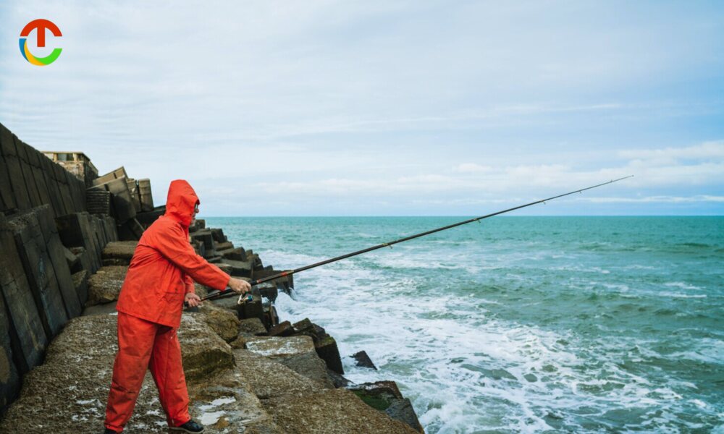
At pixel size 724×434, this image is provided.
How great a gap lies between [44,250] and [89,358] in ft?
3.75

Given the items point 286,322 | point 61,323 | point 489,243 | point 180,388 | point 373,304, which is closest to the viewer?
point 180,388

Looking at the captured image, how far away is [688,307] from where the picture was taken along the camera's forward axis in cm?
1388

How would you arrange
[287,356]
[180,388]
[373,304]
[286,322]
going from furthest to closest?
[373,304] → [286,322] → [287,356] → [180,388]

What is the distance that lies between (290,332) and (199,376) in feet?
12.1

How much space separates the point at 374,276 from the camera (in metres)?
19.5

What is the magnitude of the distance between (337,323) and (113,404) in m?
8.56

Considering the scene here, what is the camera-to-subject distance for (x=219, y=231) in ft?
64.8

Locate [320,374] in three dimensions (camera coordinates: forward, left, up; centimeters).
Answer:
(510, 44, -166)

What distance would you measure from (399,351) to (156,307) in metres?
6.84

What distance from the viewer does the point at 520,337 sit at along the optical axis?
413 inches

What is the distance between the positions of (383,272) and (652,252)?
21.4 meters

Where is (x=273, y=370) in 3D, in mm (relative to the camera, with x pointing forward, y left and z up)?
(4484, 820, -1422)

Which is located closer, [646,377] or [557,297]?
[646,377]

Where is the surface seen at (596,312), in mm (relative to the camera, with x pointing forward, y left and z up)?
(13195, -6392, -2610)

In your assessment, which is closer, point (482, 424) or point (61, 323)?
point (61, 323)

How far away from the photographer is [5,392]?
287 centimetres

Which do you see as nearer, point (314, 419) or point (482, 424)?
point (314, 419)

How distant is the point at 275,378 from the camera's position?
427cm

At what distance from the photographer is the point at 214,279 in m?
2.79

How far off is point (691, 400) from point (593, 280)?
12.7 m

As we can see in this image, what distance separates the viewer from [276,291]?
12141mm

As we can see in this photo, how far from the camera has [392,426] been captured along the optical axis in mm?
3398
